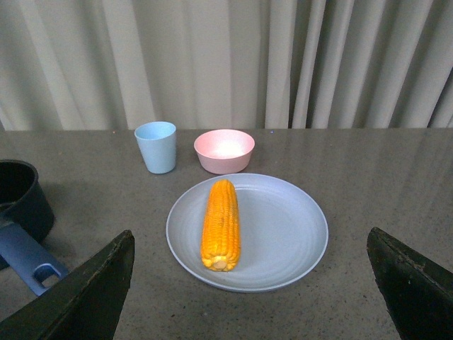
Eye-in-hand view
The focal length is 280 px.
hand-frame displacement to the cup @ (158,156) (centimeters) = 13 left / 16 down / 39 forward
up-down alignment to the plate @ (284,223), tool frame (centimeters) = 21 down
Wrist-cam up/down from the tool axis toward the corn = down
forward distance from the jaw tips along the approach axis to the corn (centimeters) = 18
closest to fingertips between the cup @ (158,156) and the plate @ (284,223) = plate
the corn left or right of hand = left
